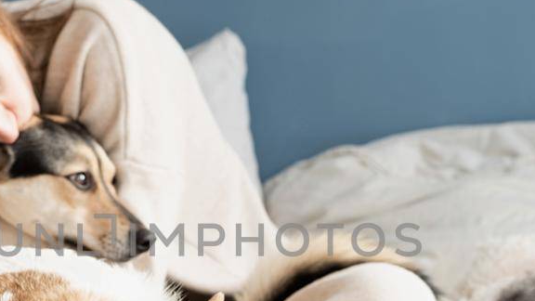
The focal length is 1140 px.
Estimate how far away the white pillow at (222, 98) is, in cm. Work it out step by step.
Endpoints: (201, 42), (259, 187)
Physical size ≈ 38.2 cm
Apparent size = sqrt((259 - 201)^2 + (187 - 42)^2) = 156 px
Distance from the camera = focal length * physical size / apparent size = 1140 * 38.2 / 156 = 279.2 cm
